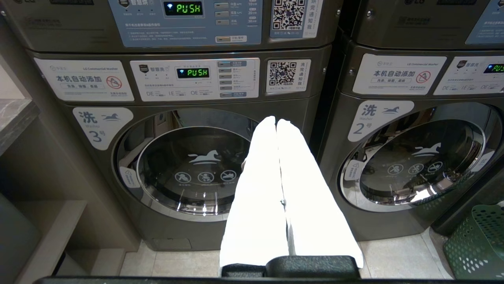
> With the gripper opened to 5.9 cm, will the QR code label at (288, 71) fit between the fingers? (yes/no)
No
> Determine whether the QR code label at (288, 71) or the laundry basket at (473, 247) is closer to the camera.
QR code label
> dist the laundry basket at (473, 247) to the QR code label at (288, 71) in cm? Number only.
109.6
